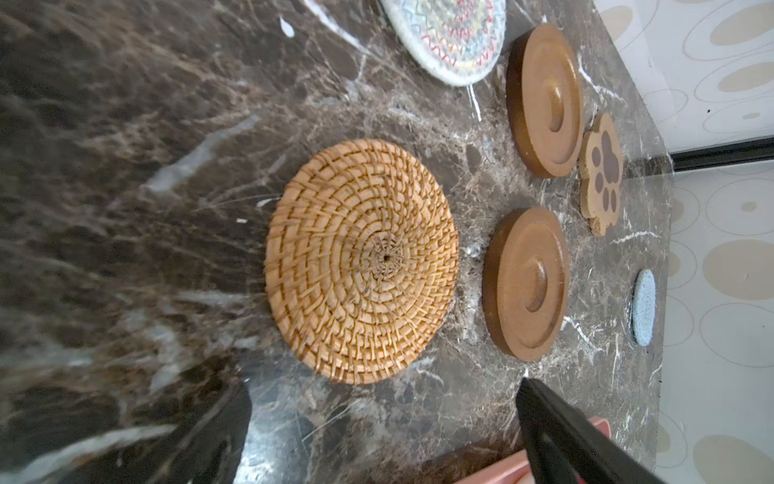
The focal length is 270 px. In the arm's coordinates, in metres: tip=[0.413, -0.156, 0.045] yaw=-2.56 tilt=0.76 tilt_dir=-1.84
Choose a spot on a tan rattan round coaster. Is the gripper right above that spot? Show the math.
Tan rattan round coaster: at (364, 244)
Going straight down, the gripper lands at: (341, 368)
Error right in the image ≈ 0.011 m
Error up in the image ≈ 0.050 m
Image right, in the arm's axes = (cos(yaw), sin(yaw)) = (cos(-2.56), sin(-2.56)) = (-0.836, -0.549)
Image up, in the arm's axes = (-sin(yaw), cos(yaw)) = (0.549, -0.836)
Move = error right × image right + error up × image up = 0.011 × (-0.836, -0.549) + 0.050 × (0.549, -0.836) = (0.018, -0.048) m
New position = tip + move = (0.413, -0.156) + (0.018, -0.048) = (0.431, -0.204) m
Length of the move = √(0.018² + (-0.048)²) = 0.051 m
Lined up (within 0.02 m)? 0.051 ≥ 0.02, so no
